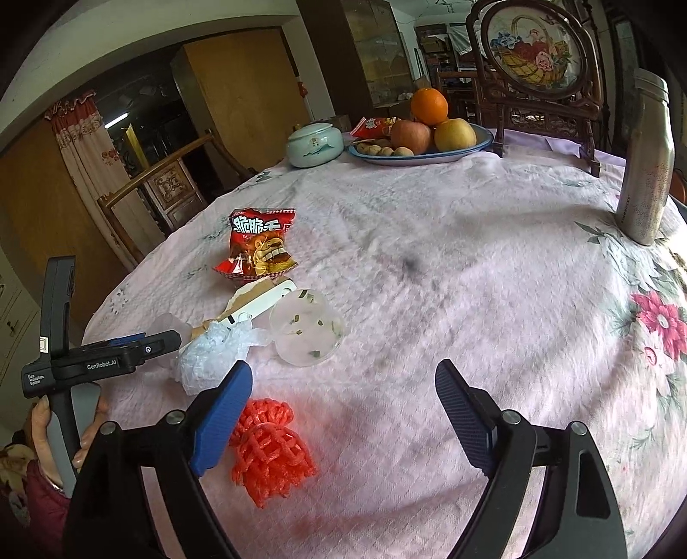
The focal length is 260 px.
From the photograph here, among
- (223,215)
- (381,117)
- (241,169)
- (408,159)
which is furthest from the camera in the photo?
(381,117)

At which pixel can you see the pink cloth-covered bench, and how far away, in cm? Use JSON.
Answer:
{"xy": [472, 267], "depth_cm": 20.7}

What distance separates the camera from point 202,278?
1.051 ft

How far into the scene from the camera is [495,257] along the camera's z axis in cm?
20.7

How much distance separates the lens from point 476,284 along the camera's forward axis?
7.61 inches

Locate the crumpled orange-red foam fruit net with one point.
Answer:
(271, 452)

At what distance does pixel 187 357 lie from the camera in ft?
0.473

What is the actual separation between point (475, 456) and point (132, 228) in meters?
1.897

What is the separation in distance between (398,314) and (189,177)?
1.026 metres

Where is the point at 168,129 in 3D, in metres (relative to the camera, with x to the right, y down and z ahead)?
(-2.571, -2.368, 2.634)

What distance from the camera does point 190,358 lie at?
144mm

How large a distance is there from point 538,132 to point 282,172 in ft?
1.897

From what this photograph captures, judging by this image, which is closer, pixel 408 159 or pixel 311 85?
pixel 408 159

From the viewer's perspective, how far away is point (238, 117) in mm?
1652

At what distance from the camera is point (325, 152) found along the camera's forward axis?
0.525m

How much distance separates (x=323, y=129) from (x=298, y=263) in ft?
1.354

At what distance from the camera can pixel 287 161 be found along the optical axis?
613 mm

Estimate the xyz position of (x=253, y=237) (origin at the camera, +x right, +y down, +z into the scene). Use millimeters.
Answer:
(-96, -58, 260)

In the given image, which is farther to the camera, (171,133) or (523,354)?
(171,133)
